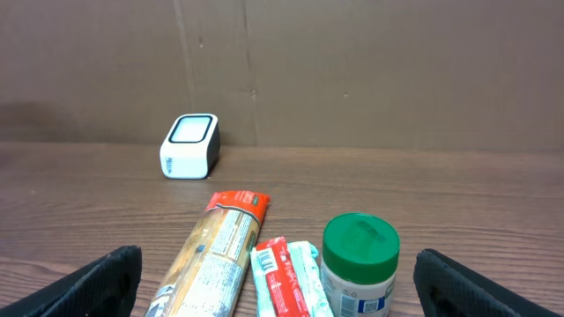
Question: What is the distance between the camera and the spot at pixel <281, 143>?
A) 64.5 cm
B) 119.0 cm
C) 404.1 cm
D) 219.3 cm
Answer: A

Question: Which is more close to camera, the spot at pixel <488, 33> or the spot at pixel <242, 192>?
A) the spot at pixel <242, 192>
B) the spot at pixel <488, 33>
Answer: A

Question: From the camera, how far is the spot at pixel <280, 109>?
A) 263.8 cm
B) 61.3 cm
C) 99.7 cm
D) 162.2 cm
Answer: B

Question: Checking: how far is the spot at pixel <497, 91> from my camera right now?
A) 174.1 cm
B) 51.9 cm
C) 28.3 cm
D) 95.0 cm
Answer: B

Question: Who's farther from the camera here, the spot at pixel <412, 260> or the spot at pixel <516, 202>?
A) the spot at pixel <516, 202>
B) the spot at pixel <412, 260>
Answer: A

